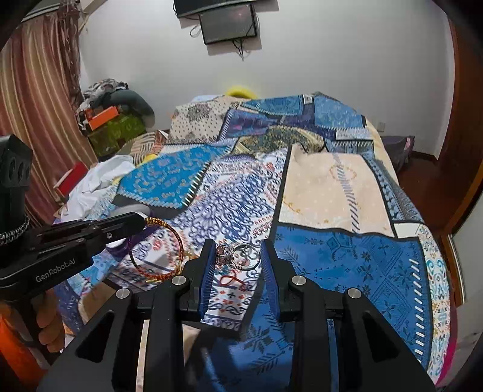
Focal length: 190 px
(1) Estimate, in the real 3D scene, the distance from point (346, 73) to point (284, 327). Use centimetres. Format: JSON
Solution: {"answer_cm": 159.5}
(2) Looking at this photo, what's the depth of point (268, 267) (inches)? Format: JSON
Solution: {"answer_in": 3.8}
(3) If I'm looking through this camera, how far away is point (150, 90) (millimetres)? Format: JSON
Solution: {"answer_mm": 1416}
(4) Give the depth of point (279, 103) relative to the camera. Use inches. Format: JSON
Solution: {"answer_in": 28.6}
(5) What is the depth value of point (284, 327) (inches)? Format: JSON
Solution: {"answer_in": 4.3}
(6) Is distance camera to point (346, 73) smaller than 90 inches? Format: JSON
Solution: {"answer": true}
